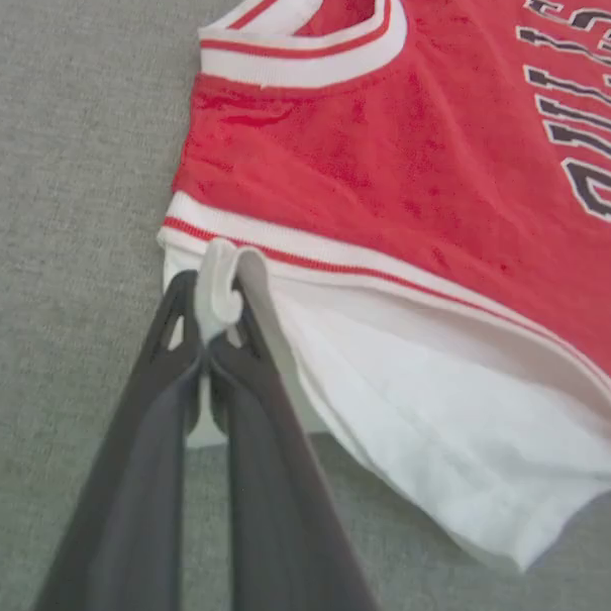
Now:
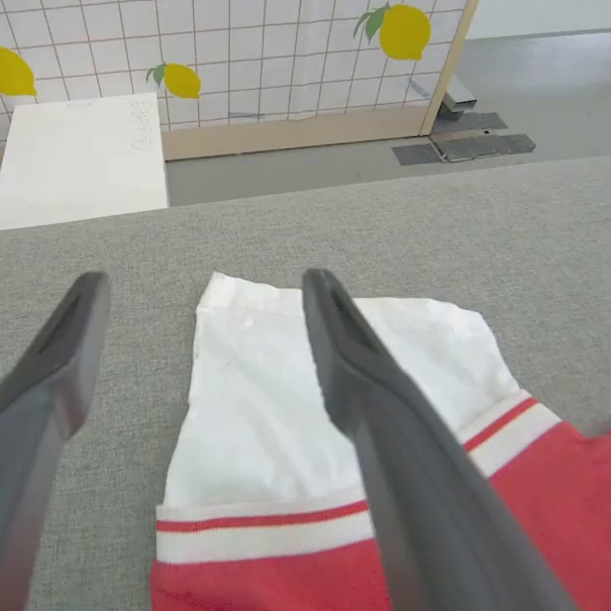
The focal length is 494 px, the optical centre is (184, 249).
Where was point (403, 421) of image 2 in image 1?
on the gripper
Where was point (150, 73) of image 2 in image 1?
out of view
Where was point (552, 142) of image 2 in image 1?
out of view
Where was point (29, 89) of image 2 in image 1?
out of view
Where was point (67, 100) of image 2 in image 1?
out of view
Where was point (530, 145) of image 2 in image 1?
out of view
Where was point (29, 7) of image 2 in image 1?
out of view
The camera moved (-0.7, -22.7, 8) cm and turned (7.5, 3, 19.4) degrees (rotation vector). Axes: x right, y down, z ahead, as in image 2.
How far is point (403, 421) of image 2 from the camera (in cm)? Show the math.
Same point in image 1: it moves with the camera, so can't triangulate
Estimated depth ≈ 7.0 cm
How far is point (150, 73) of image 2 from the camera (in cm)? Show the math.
Same point in image 1: out of view, so can't triangulate
Estimated depth ≈ 74.3 cm
